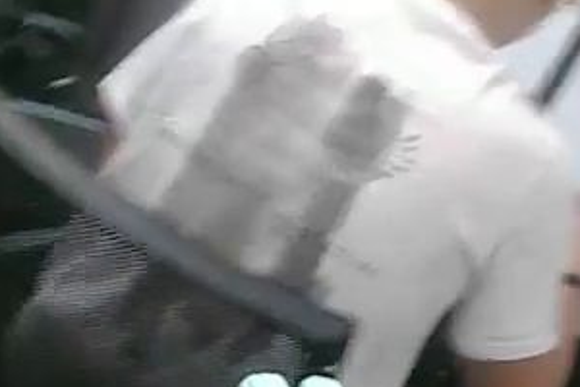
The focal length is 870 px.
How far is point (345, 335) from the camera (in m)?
0.654
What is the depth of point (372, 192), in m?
0.700
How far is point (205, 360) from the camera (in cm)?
69.3
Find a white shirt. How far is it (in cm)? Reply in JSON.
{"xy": [323, 122], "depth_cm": 72.5}
